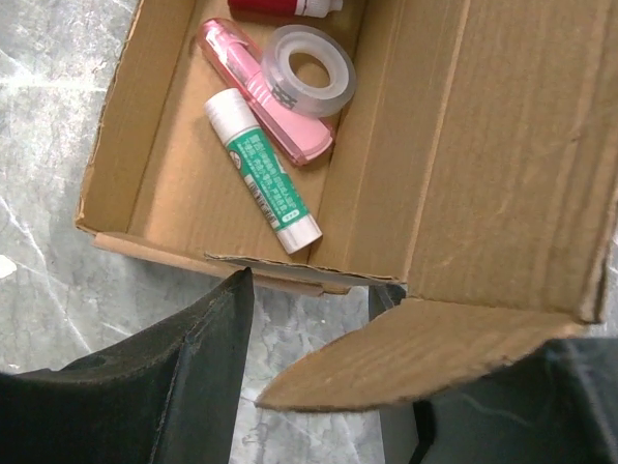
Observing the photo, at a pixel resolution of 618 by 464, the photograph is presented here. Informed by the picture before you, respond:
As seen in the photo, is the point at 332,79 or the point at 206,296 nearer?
the point at 206,296

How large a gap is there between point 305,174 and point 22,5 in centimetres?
15.7

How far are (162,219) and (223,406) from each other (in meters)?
0.130

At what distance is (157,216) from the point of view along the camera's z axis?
21.8cm

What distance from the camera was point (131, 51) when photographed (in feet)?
0.602

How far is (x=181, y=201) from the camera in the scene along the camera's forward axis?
221mm

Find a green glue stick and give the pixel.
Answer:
(262,174)

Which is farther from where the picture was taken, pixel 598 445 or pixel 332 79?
pixel 332 79

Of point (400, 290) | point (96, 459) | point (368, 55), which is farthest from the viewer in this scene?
point (368, 55)

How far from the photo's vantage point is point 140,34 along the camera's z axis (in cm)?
18.6

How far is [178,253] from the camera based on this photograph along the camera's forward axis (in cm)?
17.4

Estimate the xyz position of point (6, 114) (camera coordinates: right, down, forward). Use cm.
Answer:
(-13.9, -5.4, 21.1)

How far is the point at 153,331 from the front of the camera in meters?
0.096

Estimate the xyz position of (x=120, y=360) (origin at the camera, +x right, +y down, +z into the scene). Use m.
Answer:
(-0.032, 0.022, 0.078)

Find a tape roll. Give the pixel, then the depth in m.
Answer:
(307,70), 0.236 m

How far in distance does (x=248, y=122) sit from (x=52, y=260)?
0.109 meters

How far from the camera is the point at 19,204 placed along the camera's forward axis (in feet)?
0.681

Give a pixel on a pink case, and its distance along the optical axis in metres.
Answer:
(222, 45), 0.218 metres

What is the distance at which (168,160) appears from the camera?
8.71 inches
